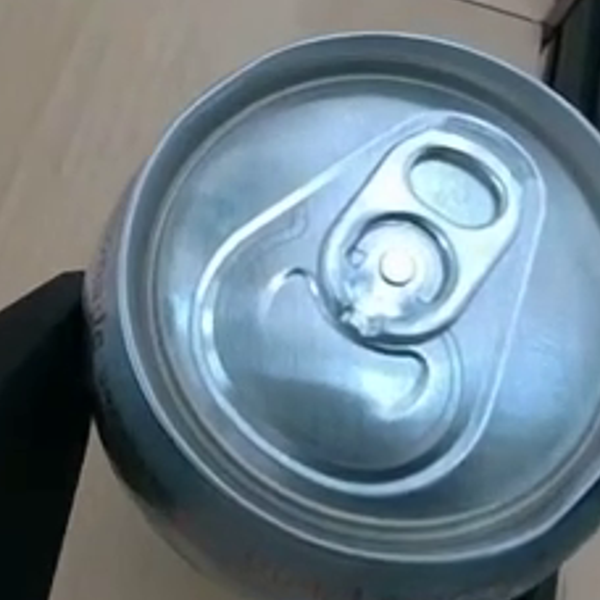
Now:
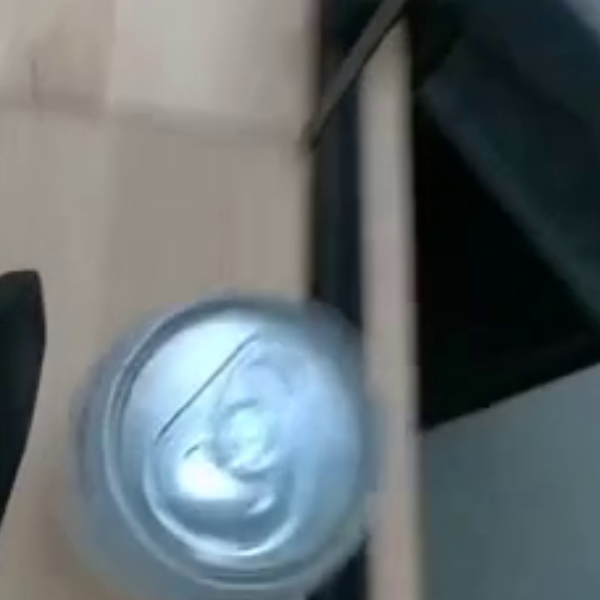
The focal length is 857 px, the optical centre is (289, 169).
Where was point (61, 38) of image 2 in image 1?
out of view
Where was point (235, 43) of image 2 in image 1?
out of view
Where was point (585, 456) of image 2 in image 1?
out of view
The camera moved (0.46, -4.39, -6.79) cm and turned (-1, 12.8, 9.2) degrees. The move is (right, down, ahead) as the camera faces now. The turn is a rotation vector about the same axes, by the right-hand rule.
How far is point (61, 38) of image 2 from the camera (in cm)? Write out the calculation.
In image 1: out of view, so can't triangulate
Depth by eye ≈ 37.8 cm
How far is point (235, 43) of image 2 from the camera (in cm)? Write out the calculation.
In image 1: out of view, so can't triangulate
Depth by eye ≈ 40.4 cm
